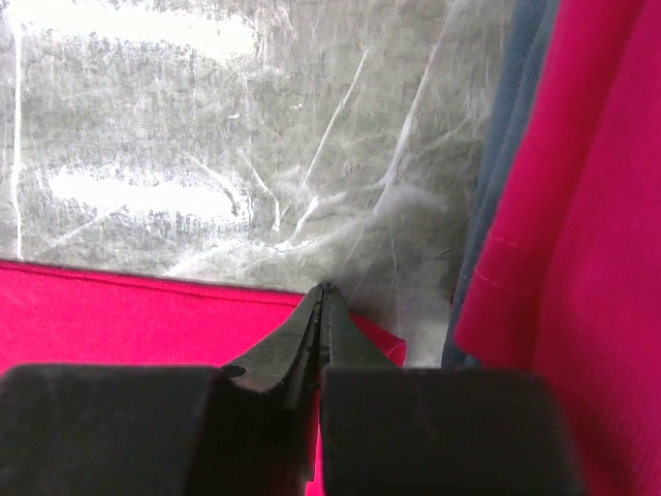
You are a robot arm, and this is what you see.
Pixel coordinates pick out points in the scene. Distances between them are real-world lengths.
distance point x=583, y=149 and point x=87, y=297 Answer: around 169 millimeters
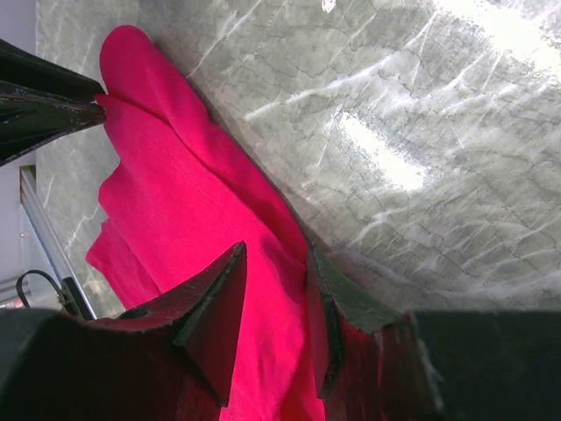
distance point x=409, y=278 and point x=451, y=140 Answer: around 54 millimeters
